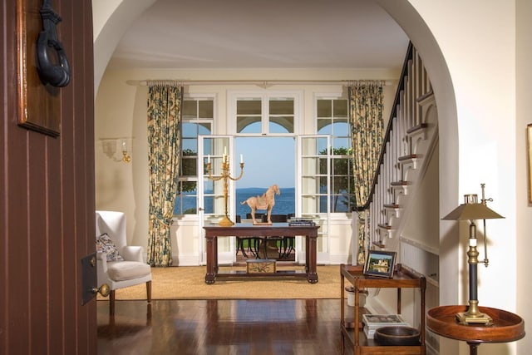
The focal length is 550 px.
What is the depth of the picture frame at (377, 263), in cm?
386.1
